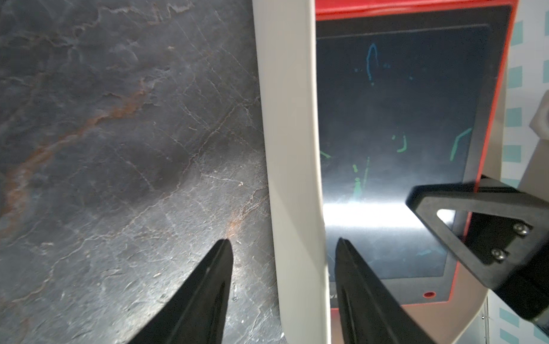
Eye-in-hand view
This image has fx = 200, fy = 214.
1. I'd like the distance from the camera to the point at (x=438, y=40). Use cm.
It's 11.8cm away.
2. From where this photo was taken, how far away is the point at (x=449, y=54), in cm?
It's about 12.0cm away.
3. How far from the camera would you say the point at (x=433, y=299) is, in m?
The camera is 0.168m from the point at (x=433, y=299).
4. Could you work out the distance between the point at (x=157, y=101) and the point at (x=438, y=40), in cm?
Best guess: 17.7cm.
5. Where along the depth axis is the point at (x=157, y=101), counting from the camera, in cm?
Maybe 12.6cm.
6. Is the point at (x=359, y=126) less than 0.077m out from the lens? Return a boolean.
False
